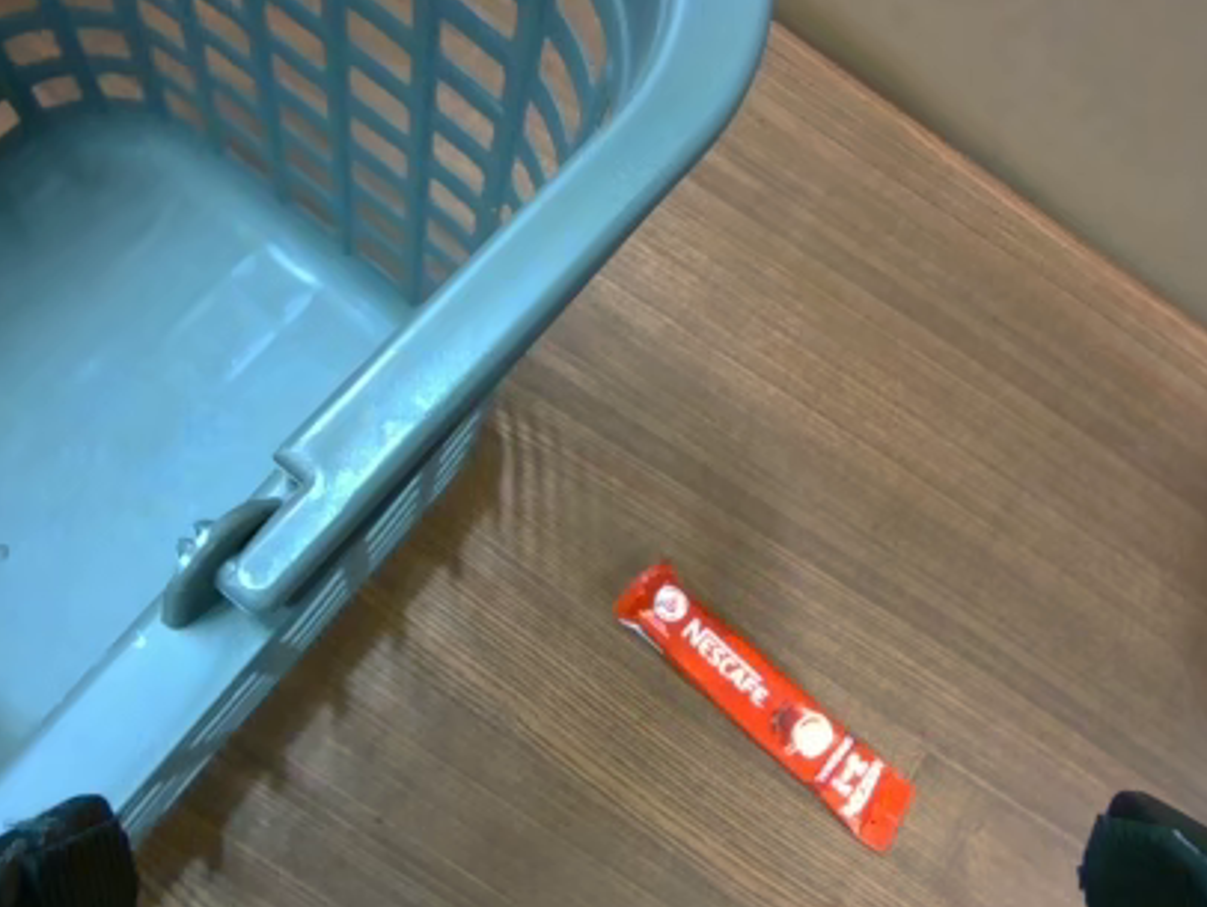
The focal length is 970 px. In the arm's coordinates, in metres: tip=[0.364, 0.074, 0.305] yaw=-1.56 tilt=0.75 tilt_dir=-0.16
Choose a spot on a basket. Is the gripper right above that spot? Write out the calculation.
Basket: at (132, 236)
Spot straight below the gripper: (491, 797)
Gap right in the image: about -0.162 m
Gap up in the image: about 0.225 m
Image right, in the arm's axes = (cos(yaw), sin(yaw)) = (cos(-1.56), sin(-1.56)) = (0.011, -1.000)
Image up, in the arm's axes = (-sin(yaw), cos(yaw)) = (1.000, 0.011)
Move = gap right * image right + gap up * image up = -0.162 * (0.011, -1.000) + 0.225 * (1.000, 0.011) = (0.223, 0.164) m
Target = tip + move = (0.364, 0.074) + (0.223, 0.164) = (0.587, 0.238) m
Distance to move = sqrt(0.223^2 + 0.164^2) = 0.277 m
Lined up (within 0.02 m)? 0.277 >= 0.02, so no
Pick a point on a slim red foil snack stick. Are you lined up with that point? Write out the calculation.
Slim red foil snack stick: at (866, 792)
Spot straight below the gripper: (491, 797)
Gap right in the image: about 0.162 m
Gap up in the image: about 0.003 m
Image right, in the arm's axes = (cos(yaw), sin(yaw)) = (cos(-1.56), sin(-1.56)) = (0.011, -1.000)
Image up, in the arm's axes = (-sin(yaw), cos(yaw)) = (1.000, 0.011)
Move = gap right * image right + gap up * image up = 0.162 * (0.011, -1.000) + 0.003 * (1.000, 0.011) = (0.005, -0.162) m
Target = tip + move = (0.364, 0.074) + (0.005, -0.162) = (0.369, -0.088) m
Distance to move = sqrt(0.005^2 + (-0.162)^2) = 0.162 m
Lined up (within 0.02 m)? 0.162 >= 0.02, so no
